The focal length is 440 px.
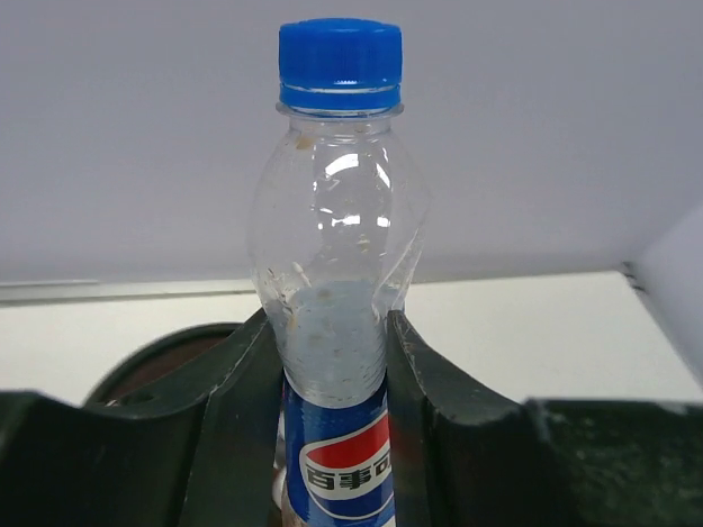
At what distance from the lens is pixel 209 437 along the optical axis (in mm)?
67

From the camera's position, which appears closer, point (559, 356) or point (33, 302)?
point (33, 302)

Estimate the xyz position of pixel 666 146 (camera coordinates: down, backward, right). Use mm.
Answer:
(-163, -613, 440)

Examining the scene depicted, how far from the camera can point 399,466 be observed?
9.6 centimetres

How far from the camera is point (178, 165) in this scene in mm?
485

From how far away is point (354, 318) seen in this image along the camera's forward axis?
0.124 meters

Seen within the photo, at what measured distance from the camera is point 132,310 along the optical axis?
1.963 ft

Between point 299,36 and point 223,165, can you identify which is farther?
point 223,165

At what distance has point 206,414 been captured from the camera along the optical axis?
0.067 metres

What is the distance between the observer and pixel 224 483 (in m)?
0.075

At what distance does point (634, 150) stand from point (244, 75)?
0.528 metres

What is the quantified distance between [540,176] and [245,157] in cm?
39.9

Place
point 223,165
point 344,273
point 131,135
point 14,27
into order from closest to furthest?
point 344,273, point 14,27, point 131,135, point 223,165

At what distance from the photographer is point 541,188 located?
63.6cm

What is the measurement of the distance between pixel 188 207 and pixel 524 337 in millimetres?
542

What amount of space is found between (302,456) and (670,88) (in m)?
0.619

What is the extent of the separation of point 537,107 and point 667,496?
1.828 ft

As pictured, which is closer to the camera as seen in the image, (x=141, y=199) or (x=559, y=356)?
(x=141, y=199)

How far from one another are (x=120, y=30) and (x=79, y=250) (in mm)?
313

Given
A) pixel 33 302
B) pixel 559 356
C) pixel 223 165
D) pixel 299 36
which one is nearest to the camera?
pixel 299 36

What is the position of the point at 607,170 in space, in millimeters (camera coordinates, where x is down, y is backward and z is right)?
(-134, -632, 368)

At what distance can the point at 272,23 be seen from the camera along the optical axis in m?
0.379

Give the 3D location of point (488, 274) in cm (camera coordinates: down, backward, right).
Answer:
(2.0, -79.5, 24.6)
